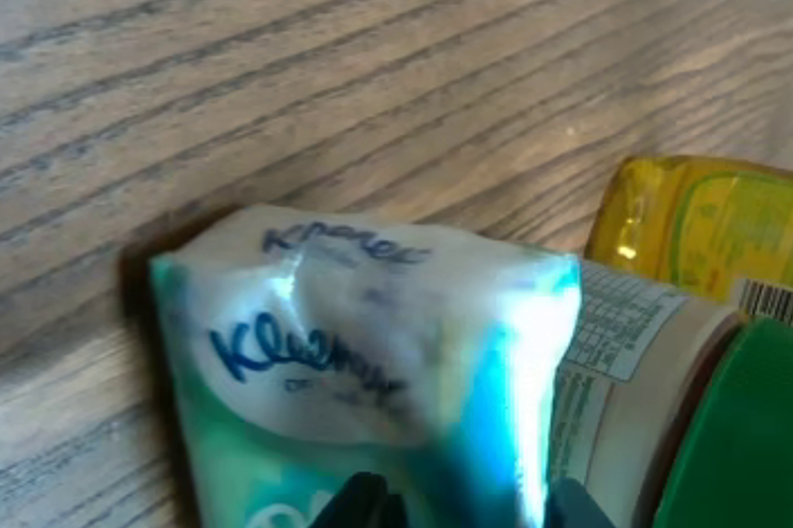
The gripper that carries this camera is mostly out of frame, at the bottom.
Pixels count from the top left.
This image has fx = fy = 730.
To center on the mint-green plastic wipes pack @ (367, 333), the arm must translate left.
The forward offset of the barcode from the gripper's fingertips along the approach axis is 4 in.
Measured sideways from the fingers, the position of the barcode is 3 in to the right.
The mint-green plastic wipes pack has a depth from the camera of 3 in.
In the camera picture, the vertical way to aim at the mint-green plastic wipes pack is up.
